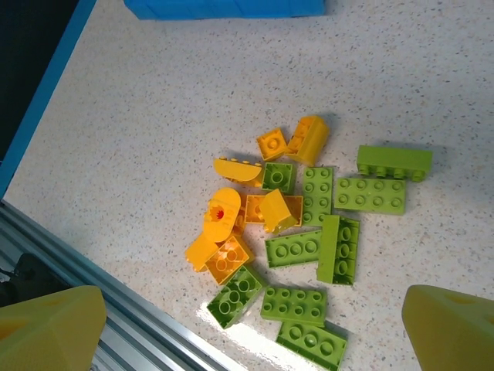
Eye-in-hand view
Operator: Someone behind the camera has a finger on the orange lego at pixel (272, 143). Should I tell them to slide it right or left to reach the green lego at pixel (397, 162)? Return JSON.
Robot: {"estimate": "right"}
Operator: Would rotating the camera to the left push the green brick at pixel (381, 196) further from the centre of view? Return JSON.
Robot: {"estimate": "yes"}
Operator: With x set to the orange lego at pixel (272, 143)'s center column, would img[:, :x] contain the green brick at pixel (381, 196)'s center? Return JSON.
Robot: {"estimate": "no"}
